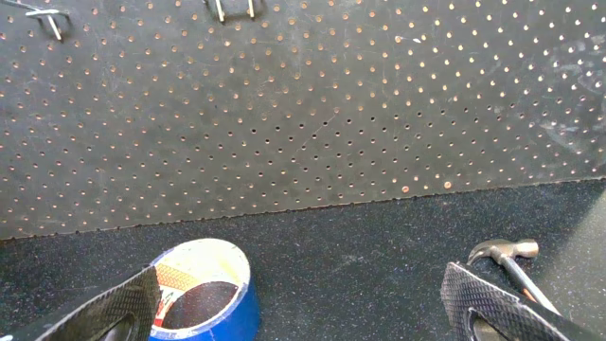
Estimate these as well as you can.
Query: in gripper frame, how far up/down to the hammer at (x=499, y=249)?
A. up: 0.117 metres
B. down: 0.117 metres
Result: B
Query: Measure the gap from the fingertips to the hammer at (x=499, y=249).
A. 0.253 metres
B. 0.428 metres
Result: A
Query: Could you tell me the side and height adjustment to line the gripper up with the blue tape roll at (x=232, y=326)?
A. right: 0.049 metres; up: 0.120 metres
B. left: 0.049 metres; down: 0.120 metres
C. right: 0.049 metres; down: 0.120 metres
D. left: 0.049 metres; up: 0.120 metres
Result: B
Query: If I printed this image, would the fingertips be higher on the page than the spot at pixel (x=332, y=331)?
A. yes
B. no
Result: A
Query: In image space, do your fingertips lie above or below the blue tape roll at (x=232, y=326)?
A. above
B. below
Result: A
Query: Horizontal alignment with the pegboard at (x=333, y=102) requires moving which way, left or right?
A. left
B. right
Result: B
